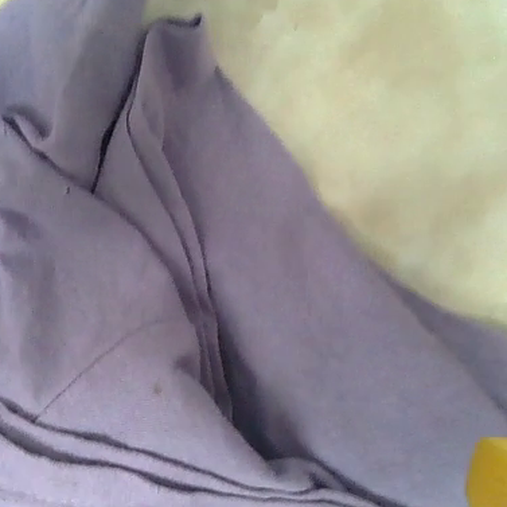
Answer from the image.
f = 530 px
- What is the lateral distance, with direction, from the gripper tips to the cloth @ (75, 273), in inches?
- 1.4 inches left.
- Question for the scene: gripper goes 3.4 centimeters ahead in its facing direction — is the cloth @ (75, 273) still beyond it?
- Yes.
